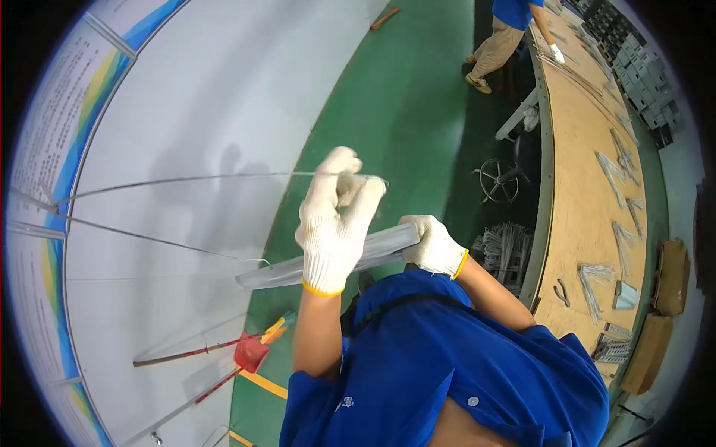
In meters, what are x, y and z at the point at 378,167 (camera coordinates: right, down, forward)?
(0.123, -0.430, 1.370)

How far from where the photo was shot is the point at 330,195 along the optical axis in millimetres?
243

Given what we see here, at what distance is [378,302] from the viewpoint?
1.590ft

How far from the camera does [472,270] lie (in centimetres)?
34.0

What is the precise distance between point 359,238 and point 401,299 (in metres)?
0.249

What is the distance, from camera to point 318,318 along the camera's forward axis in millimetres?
274

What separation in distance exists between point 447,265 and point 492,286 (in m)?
0.091

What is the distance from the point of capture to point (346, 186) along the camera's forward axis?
289 millimetres

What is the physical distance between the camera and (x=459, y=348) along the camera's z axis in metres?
0.247

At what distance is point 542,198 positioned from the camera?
0.686 metres

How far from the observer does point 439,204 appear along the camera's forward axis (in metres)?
1.305

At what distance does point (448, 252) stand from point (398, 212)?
0.969 m

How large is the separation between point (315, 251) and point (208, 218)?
811mm

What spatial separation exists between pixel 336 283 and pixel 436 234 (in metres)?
0.175

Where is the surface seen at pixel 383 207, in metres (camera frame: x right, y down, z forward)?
(0.143, -0.170, 1.337)

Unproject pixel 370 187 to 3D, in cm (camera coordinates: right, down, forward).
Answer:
(1.2, -5.1, 23.5)

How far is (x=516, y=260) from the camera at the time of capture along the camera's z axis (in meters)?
1.050
